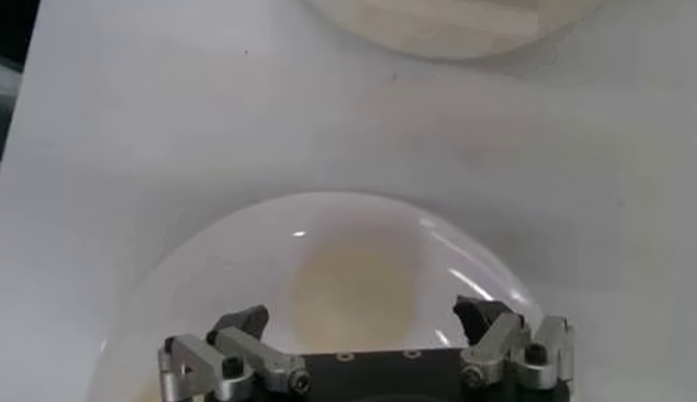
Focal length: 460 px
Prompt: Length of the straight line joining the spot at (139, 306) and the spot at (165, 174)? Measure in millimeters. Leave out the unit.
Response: 90

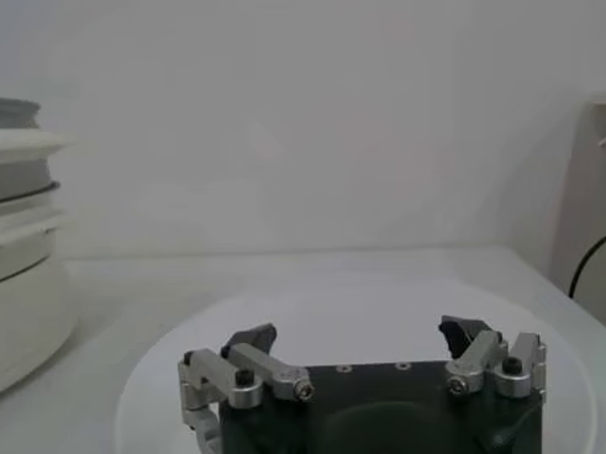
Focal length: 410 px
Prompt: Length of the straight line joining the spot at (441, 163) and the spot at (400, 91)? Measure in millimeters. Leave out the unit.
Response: 119

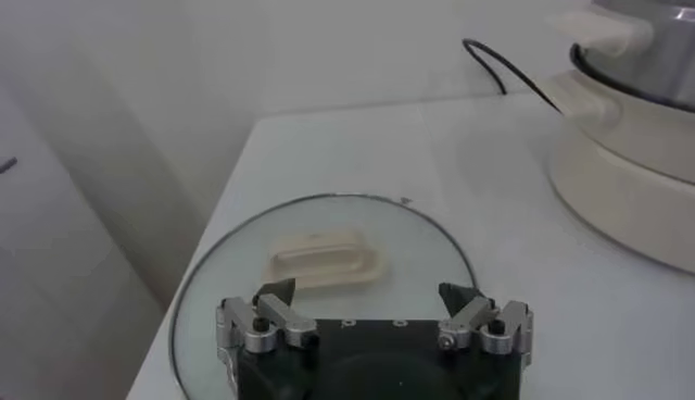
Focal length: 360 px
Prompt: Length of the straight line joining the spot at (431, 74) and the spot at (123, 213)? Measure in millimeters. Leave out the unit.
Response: 683

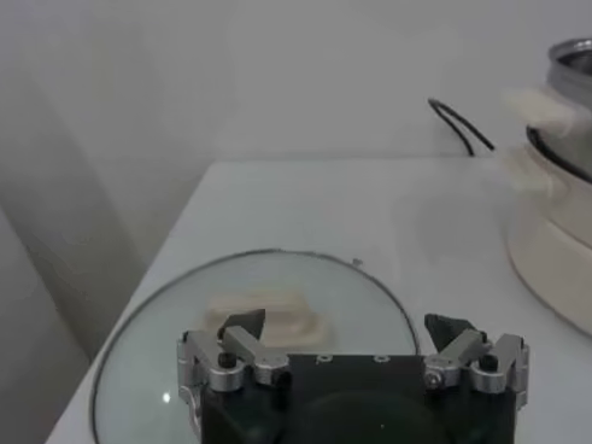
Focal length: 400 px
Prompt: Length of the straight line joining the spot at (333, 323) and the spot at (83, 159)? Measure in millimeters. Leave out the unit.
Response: 546

